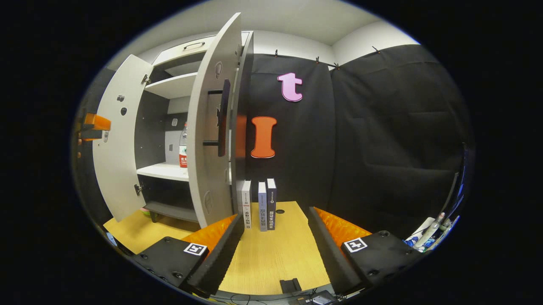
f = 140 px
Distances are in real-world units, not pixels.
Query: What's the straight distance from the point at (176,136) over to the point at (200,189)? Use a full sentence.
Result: The point at (176,136) and the point at (200,189) are 703 millimeters apart.
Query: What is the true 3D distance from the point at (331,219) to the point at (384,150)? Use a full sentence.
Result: The estimated distance from the point at (384,150) to the point at (331,219) is 826 millimeters.
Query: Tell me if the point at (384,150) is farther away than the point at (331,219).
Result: yes
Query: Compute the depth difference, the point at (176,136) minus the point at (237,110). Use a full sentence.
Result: With the point at (237,110) set to zero depth, the point at (176,136) sits at 254 millimeters.
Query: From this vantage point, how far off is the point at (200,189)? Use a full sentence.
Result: In this image, the depth of the point at (200,189) is roughly 181 millimeters.
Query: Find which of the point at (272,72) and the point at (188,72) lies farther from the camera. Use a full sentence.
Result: Seen from the camera, of the point at (272,72) and the point at (188,72) the further one is the point at (272,72).
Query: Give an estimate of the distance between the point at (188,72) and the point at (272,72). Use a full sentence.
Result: distance from the point at (188,72) to the point at (272,72) is roughly 617 millimeters
